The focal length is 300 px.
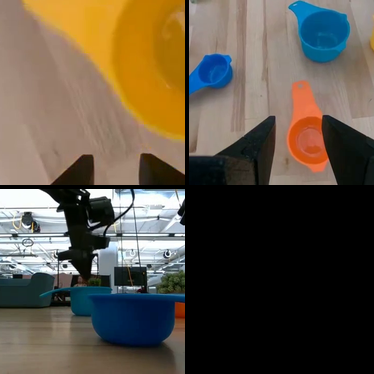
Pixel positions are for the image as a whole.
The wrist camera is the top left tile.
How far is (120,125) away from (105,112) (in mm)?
13

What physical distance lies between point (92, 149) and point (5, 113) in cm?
7.5

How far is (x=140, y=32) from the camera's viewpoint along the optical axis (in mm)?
159

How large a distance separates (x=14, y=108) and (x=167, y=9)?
0.132 metres

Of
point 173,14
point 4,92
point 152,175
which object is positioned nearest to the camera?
point 152,175

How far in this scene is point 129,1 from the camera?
0.446 ft

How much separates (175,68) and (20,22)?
0.108 meters

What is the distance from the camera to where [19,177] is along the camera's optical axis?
24.6 cm

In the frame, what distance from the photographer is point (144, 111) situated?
0.473 feet

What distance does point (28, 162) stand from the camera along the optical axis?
238 millimetres

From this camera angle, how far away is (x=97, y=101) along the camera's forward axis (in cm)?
20.2

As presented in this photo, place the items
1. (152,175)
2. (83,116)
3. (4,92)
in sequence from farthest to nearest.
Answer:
(4,92)
(83,116)
(152,175)

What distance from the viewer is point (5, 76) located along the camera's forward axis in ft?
0.744

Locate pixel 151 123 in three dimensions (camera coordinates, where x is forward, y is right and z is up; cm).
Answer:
(14.0, 2.8, -1.5)

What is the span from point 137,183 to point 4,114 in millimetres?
115

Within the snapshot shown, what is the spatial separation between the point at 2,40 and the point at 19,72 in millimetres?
25

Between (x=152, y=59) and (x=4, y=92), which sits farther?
(x=4, y=92)

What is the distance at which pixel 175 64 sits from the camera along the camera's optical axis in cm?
17.5

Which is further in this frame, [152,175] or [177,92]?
[177,92]

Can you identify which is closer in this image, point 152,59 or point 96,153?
point 152,59

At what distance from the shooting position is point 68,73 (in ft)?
0.673

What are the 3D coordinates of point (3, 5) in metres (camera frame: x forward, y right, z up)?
(0.214, -0.062, 0.059)

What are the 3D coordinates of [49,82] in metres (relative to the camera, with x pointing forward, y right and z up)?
(0.213, -0.030, 0.006)
